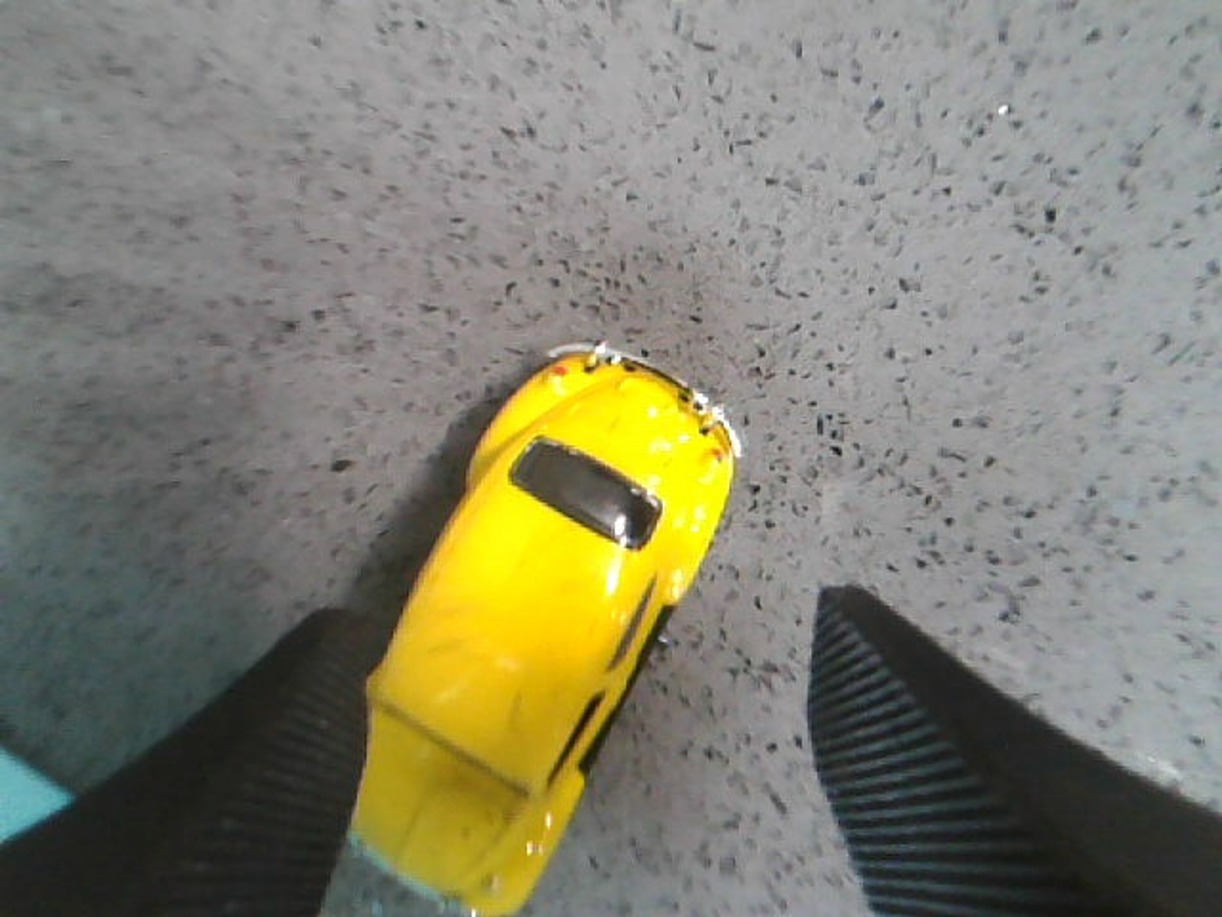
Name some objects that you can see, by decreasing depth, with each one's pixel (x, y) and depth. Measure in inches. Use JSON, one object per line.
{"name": "teal object", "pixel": [27, 797], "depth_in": 8.4}
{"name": "yellow toy car", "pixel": [596, 495], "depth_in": 6.2}

